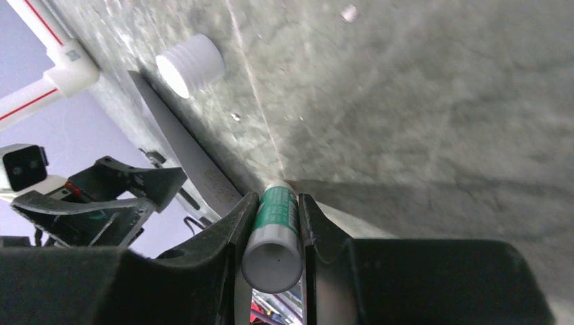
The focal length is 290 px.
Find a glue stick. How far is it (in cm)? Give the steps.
Location: (271, 263)
Edge pixels: (250, 237), (298, 237)
Apparent size = 298 − 250 = 48 px
Actual size ≈ 1.6 cm
Depth = focal length × actual size ÷ apparent size = 290 × 1.6 ÷ 48 = 9.7 cm
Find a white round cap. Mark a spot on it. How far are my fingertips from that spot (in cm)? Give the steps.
Where the fingertips would meet: pixel (280, 198), depth ≈ 14.9 cm
White round cap: pixel (190, 63), depth ≈ 11.7 cm
Forward = object depth − fingertip depth = 11.7 − 14.9 = -3.2 cm
Right of the fingertips ≈ -3.5 cm
Down from the fingertips ≈ -5.7 cm
Total distance = √(forward² + right² + down²) = √((-3.2)² + (-3.5)² + (-5.7)²) = 7.4 cm
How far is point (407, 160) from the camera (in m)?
0.09
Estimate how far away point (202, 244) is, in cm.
8.0
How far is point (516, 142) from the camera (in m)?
0.06
